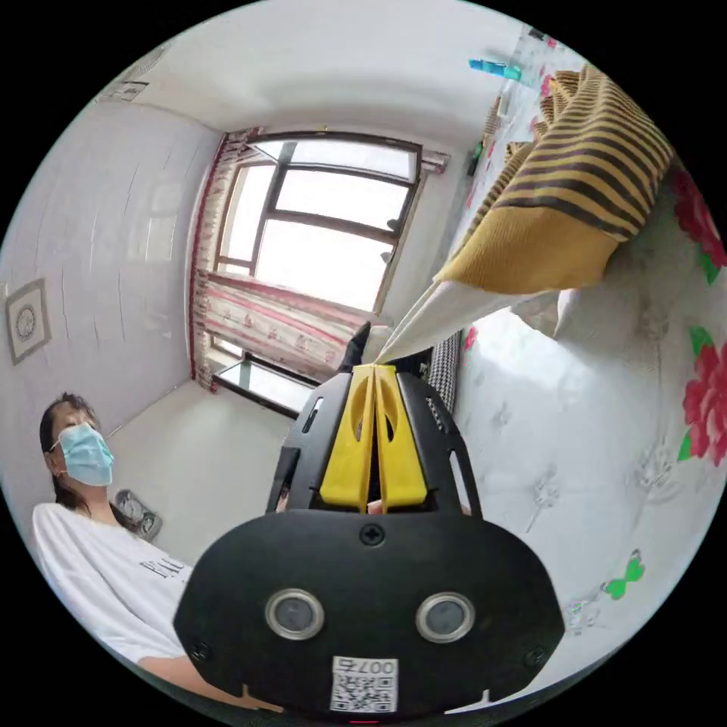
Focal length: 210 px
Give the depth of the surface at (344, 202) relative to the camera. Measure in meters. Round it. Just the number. 1.3
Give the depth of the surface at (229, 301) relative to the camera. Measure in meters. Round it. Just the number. 1.6
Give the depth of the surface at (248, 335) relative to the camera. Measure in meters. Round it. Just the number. 1.7
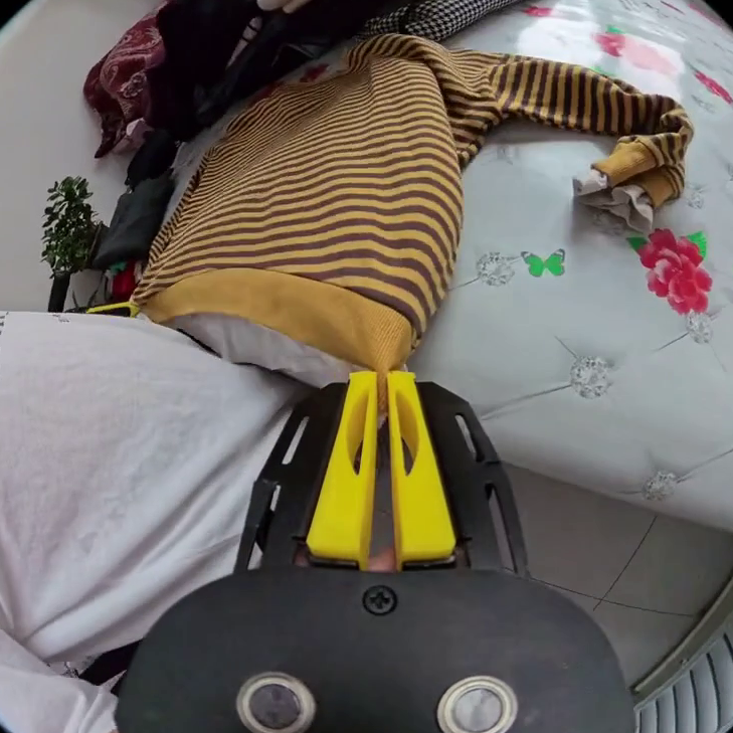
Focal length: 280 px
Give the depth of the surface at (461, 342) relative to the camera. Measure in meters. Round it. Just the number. 0.2
